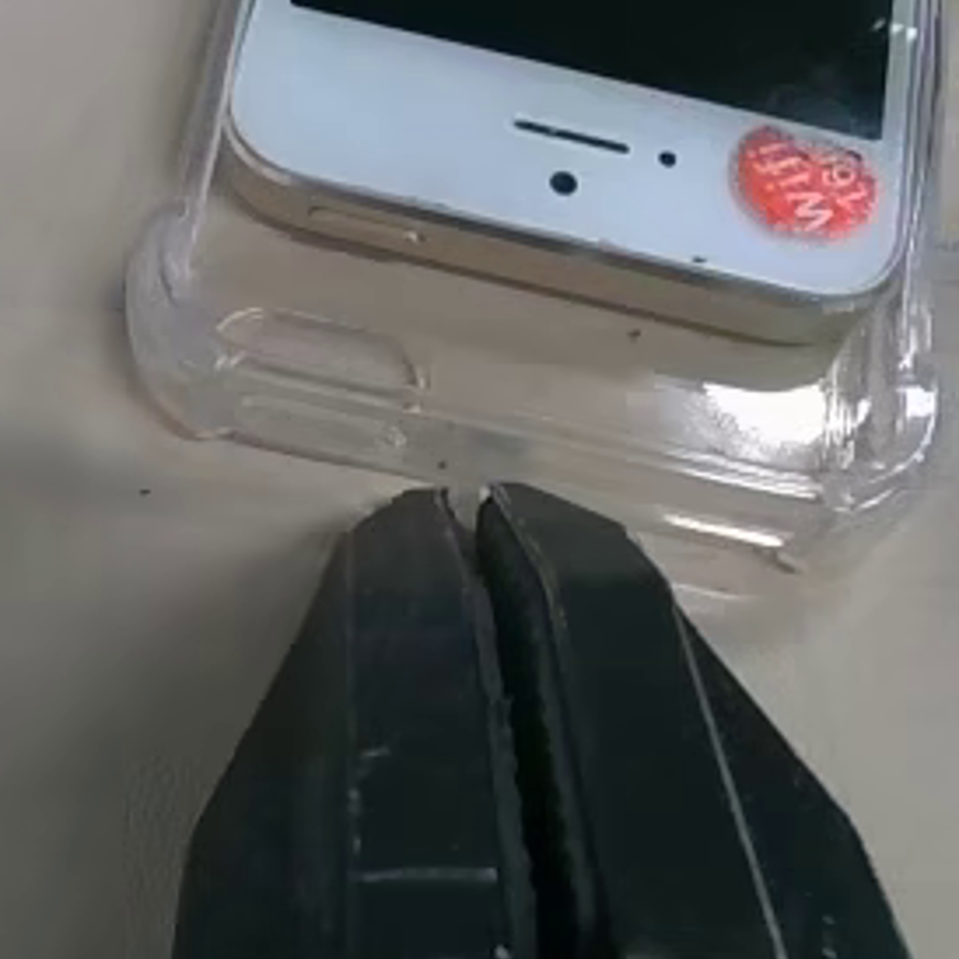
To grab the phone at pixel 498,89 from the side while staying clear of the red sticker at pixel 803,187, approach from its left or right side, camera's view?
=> Left.
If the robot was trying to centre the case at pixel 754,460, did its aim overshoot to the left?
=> Yes.
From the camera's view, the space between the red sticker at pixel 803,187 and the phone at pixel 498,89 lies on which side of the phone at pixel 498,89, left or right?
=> Right.
